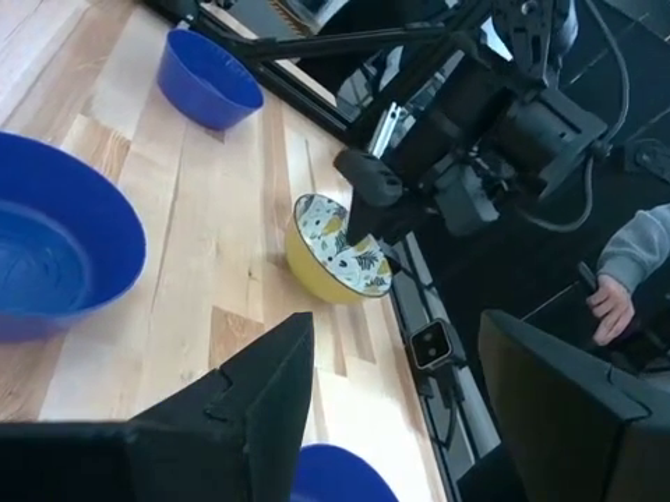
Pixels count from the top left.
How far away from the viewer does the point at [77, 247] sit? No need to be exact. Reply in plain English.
The estimated depth of the point at [77, 247] from the camera is 30 centimeters.
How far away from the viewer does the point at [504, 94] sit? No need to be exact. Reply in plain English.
The estimated depth of the point at [504, 94] from the camera is 35 centimeters.
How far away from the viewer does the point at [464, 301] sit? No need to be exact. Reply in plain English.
The estimated depth of the point at [464, 301] from the camera is 254 centimeters.
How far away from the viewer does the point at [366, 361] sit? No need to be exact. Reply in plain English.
The estimated depth of the point at [366, 361] from the camera is 44 centimeters.
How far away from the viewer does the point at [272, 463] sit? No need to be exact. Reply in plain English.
The estimated depth of the point at [272, 463] from the camera is 7 centimeters.
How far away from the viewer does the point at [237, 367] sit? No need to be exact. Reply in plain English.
The estimated depth of the point at [237, 367] from the camera is 8 centimeters.
